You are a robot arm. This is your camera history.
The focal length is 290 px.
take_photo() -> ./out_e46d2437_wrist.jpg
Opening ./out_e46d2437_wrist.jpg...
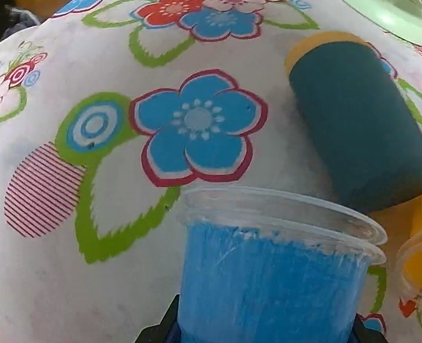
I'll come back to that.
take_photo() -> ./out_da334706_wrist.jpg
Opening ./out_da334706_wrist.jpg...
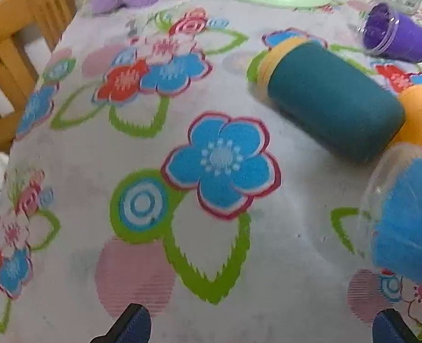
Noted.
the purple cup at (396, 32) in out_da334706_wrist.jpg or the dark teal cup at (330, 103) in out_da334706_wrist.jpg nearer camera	the dark teal cup
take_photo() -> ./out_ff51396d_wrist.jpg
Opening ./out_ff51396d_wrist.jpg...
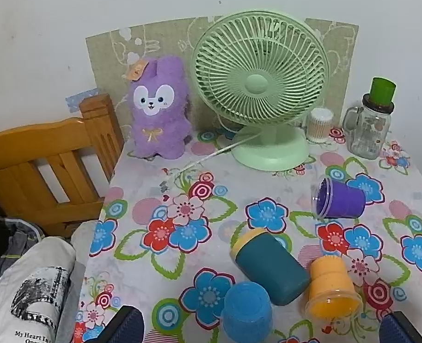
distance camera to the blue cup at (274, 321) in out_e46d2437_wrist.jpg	6 cm
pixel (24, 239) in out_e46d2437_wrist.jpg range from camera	14 cm
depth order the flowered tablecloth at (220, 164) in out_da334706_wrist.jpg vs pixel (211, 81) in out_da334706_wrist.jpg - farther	pixel (211, 81) in out_da334706_wrist.jpg
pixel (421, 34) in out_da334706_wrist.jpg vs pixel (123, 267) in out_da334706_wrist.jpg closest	pixel (123, 267) in out_da334706_wrist.jpg
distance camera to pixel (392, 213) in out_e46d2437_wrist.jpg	16 cm
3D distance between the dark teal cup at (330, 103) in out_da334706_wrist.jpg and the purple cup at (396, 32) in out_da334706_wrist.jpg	17 cm
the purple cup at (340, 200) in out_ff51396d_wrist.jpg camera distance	43 cm
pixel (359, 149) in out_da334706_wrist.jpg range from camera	18 cm
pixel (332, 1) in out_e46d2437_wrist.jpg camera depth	30 cm
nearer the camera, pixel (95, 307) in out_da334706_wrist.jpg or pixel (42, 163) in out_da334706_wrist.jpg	pixel (95, 307) in out_da334706_wrist.jpg
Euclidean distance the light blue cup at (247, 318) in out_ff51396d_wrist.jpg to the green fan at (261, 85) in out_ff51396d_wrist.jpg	32 cm
